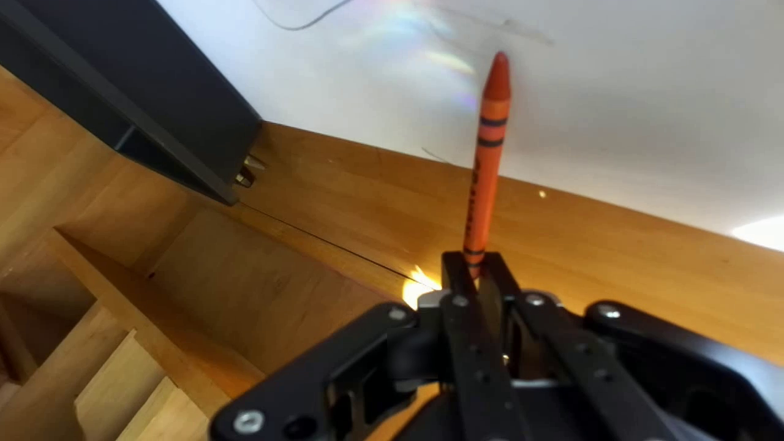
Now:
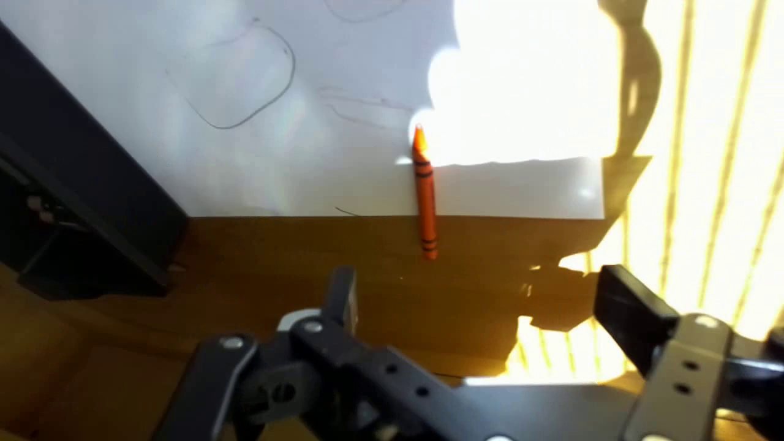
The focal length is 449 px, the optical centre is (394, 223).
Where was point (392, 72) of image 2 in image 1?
out of view
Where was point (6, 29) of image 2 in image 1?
out of view
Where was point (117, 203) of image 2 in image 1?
[178, 104]
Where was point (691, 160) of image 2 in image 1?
out of view
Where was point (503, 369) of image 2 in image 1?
hidden
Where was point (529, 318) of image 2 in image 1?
hidden
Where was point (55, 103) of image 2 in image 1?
out of view
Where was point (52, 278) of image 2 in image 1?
[140, 159]
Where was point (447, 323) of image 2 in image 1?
hidden
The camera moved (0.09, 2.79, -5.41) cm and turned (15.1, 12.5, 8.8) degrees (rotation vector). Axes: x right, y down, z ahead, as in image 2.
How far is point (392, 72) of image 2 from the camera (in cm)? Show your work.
Same point in image 1: out of view, so can't triangulate
Depth ~ 16.4 cm
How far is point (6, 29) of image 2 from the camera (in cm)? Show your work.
Same point in image 1: out of view, so can't triangulate
Depth ~ 20.9 cm
